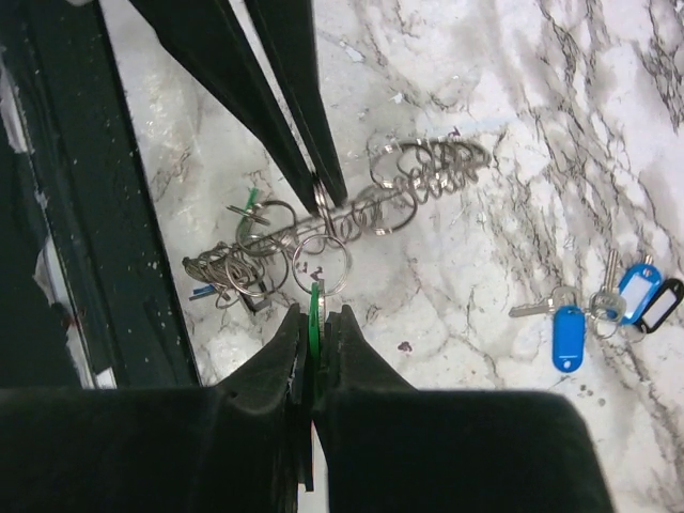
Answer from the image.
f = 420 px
please estimate depth for the blue key at (569, 320)
A. 0.640 metres
B. 0.296 metres
Answer: B
Okay, and how long is the blue key at (569, 320)?
A. 0.072 metres
B. 0.033 metres
C. 0.106 metres
D. 0.048 metres
Answer: D
With the gripper opened to 0.009 metres, will the blue key at (569, 320) fit between the fingers?
A. No
B. Yes
Answer: A
